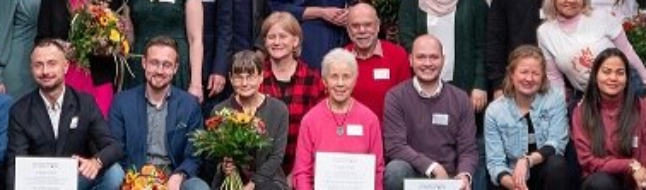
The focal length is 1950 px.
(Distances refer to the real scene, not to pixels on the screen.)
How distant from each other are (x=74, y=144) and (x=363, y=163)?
1211 mm

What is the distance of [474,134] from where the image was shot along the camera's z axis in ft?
27.9

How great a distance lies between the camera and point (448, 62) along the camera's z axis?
357 inches

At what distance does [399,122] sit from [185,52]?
3.43 feet

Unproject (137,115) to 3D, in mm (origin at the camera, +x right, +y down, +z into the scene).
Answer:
(-786, 88, 8272)

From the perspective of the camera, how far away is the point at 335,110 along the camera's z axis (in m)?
8.33

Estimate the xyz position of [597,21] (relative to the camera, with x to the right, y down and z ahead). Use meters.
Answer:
(1.21, -0.33, 8.80)

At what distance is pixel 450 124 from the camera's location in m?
8.47

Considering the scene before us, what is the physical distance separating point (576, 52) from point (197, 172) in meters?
1.78

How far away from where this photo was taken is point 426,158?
27.5ft

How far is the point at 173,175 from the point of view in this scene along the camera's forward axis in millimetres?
8165

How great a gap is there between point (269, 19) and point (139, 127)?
0.75m

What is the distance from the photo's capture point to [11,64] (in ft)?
29.0

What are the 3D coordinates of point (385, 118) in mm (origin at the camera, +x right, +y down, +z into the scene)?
(268, 103, 8484)

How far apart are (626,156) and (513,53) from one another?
25.4 inches

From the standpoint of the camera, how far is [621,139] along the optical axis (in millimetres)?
8338

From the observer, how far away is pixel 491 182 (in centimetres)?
860

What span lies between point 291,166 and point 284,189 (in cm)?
27
